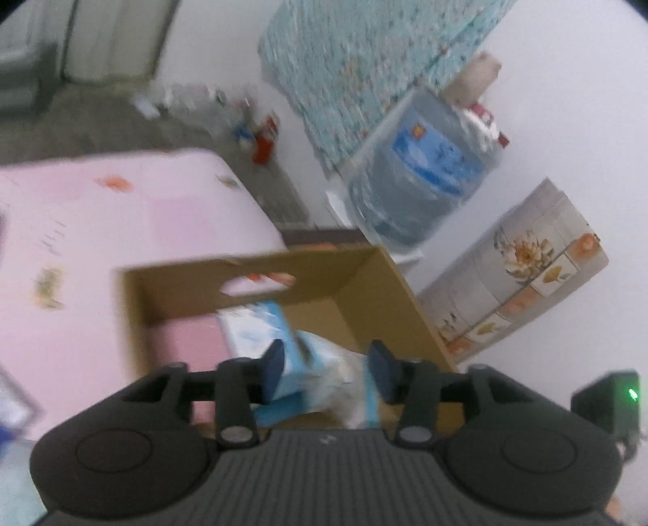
Tell me if pixel (393, 107) is beyond 0.42 metres from the camera. Format: JSON -> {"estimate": true}
Tell me if pixel (257, 97) is beyond 0.82 metres from the camera. Format: JSON -> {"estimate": true}
Tell me if pixel (141, 294) is beyond 0.1 metres from the camera. Format: JSON -> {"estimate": true}
Tell me if pixel (344, 62) is beyond 2 metres from the camera. Format: JSON -> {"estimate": false}
Tell me if pixel (444, 180) is beyond 0.8 metres from the camera. Format: JSON -> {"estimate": false}
Tell me if pixel (86, 200) is beyond 0.6 metres from the camera. Format: JSON -> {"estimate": false}
